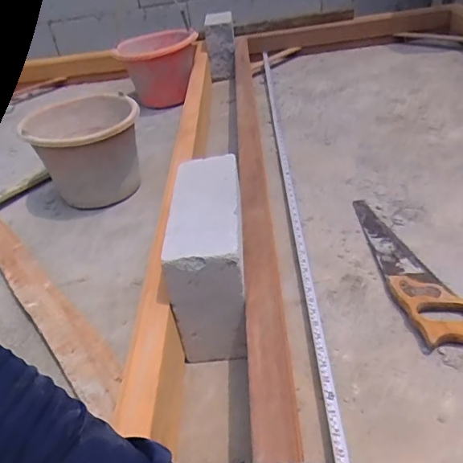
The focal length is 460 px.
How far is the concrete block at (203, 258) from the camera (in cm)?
73.4
